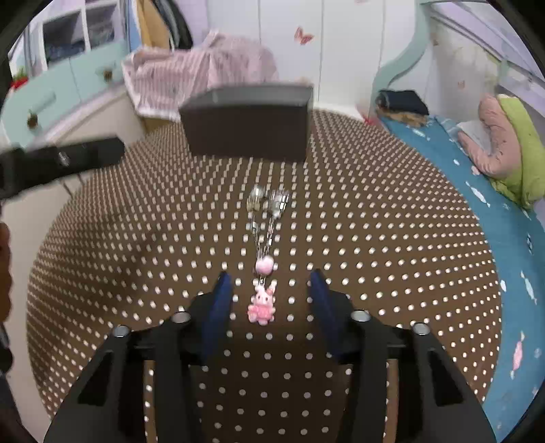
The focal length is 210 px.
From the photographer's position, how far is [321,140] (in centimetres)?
25.7

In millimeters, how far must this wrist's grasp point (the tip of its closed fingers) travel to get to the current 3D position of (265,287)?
8

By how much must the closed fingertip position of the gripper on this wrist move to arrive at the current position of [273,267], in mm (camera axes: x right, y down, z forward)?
(2, -9, 14)

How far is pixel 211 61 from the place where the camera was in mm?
572

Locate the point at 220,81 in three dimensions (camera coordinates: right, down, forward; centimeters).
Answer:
(-18.1, -55.1, 65.0)

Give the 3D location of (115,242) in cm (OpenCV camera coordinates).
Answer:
(-15.0, 1.5, 16.6)

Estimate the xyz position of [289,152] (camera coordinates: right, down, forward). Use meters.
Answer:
(0.022, -0.079, 0.212)

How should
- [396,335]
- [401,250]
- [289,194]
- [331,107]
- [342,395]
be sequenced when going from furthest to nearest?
1. [331,107]
2. [289,194]
3. [401,250]
4. [342,395]
5. [396,335]

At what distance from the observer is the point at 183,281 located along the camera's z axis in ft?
0.459

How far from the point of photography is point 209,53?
0.553m

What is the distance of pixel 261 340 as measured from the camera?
11.3cm

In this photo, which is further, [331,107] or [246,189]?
[331,107]

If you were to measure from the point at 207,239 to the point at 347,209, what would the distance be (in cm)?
12.1

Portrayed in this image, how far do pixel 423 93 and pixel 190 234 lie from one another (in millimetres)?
1742

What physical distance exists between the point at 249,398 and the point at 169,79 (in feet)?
3.162

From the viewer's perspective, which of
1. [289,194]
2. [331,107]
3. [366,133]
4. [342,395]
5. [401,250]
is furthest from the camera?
[331,107]

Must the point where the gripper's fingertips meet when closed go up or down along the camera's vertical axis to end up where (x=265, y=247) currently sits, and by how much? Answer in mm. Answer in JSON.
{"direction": "up", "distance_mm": 21}

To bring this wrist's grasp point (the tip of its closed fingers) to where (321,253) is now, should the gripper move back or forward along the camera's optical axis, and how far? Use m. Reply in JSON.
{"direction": "forward", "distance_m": 0.020}

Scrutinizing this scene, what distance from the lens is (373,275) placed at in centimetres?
13.4

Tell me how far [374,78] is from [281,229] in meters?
1.529

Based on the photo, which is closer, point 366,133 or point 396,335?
point 396,335

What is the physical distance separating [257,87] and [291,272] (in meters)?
0.244

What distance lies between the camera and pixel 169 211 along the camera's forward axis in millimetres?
187

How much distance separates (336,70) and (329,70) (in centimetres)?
4.8

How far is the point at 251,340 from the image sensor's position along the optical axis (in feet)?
0.369

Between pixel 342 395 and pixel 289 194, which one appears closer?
pixel 342 395

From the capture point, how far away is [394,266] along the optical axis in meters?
0.136
